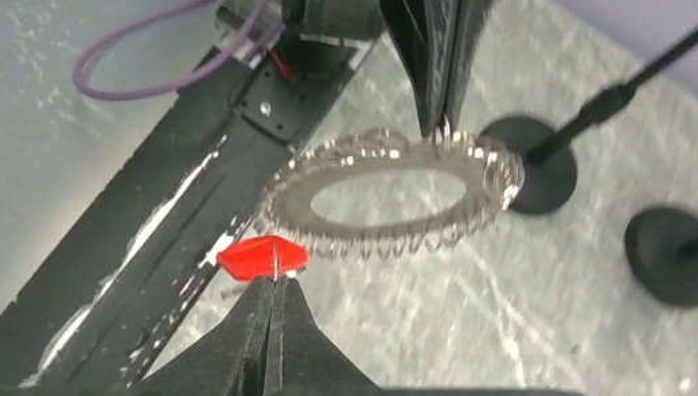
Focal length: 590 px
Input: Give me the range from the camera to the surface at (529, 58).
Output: about 0.678 m
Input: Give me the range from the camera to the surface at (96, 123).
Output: about 0.506 m
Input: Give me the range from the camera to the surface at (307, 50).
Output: about 0.545 m
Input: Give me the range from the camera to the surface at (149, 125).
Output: about 0.519 m
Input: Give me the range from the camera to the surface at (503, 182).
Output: about 0.296 m
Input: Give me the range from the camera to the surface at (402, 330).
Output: about 0.523 m
